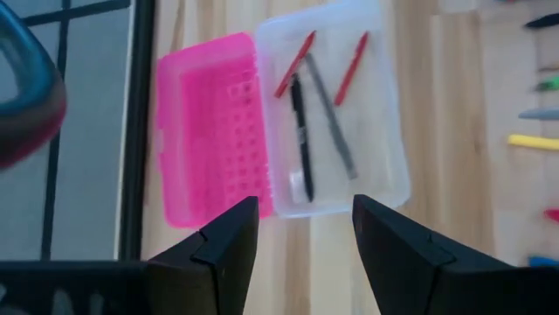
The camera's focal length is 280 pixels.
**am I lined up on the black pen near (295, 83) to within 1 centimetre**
No

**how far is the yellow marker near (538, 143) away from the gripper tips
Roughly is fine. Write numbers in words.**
Twenty-seven centimetres

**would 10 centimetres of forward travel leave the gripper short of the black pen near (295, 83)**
Yes

